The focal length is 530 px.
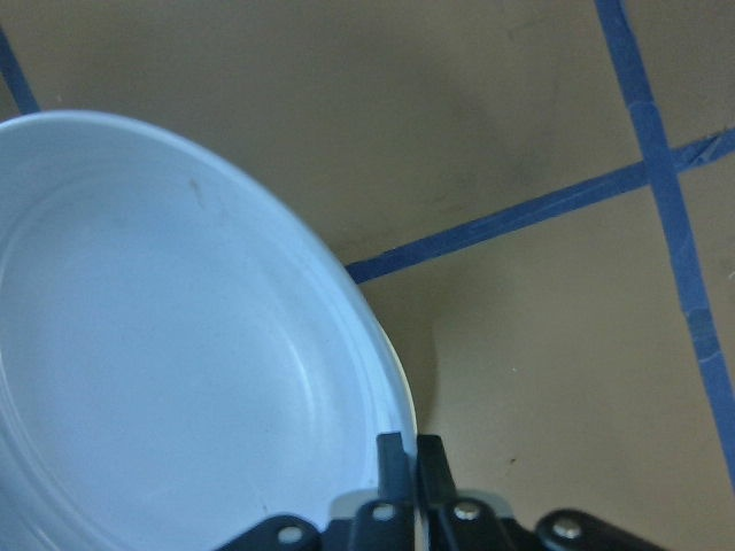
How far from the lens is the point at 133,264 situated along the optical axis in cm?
17.7

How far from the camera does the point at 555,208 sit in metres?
0.22

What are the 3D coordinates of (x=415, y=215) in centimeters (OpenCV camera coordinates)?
(1.8, -2.4, 22.9)

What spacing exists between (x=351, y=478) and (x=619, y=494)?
12.4 cm

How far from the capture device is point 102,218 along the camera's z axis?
0.586 feet

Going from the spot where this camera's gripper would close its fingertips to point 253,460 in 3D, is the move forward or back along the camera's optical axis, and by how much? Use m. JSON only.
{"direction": "forward", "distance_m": 0.025}

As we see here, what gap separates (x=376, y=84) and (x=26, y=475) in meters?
0.22

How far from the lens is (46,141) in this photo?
0.702 ft

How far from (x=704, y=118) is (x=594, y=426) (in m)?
0.14

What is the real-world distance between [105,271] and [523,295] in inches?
6.43

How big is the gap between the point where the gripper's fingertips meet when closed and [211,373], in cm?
7.3

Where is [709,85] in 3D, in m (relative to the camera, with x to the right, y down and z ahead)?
(0.126, -0.070, 0.199)

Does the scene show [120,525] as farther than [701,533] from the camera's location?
No

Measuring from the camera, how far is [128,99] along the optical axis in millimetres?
236

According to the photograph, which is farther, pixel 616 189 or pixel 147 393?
pixel 616 189

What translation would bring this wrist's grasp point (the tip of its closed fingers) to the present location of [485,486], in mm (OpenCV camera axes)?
(42, 43, 95)

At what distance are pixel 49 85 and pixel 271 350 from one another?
172 mm

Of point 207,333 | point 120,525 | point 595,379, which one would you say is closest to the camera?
point 207,333

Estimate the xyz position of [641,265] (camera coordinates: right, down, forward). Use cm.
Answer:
(11.0, -0.3, 21.8)

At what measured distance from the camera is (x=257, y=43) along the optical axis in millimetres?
222

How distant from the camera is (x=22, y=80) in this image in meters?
0.24

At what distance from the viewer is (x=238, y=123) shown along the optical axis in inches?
9.10

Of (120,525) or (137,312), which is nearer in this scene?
(137,312)

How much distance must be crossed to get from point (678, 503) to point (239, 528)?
19.4 cm

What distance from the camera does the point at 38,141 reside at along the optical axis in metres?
0.20

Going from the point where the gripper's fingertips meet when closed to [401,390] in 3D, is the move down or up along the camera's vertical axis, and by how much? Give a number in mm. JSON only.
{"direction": "up", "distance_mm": 25}

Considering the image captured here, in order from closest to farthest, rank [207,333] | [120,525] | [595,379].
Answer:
1. [207,333]
2. [120,525]
3. [595,379]
